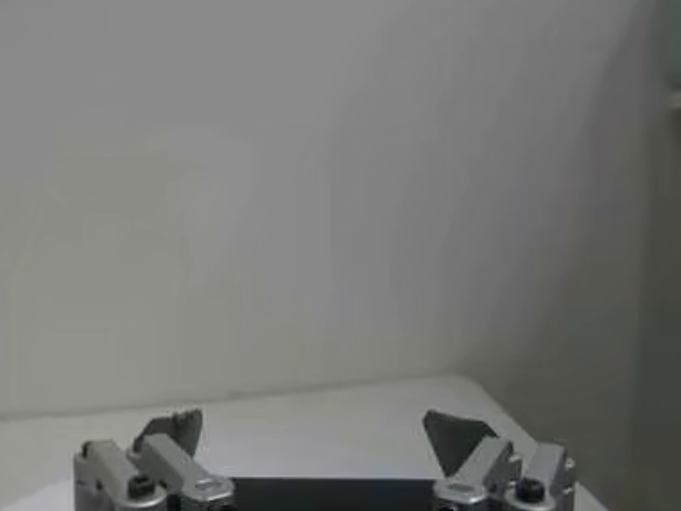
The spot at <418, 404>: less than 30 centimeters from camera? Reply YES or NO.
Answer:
NO
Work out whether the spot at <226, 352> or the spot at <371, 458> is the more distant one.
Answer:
spot at <226, 352>
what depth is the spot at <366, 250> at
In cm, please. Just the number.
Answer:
65
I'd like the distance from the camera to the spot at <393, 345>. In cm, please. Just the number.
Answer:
67
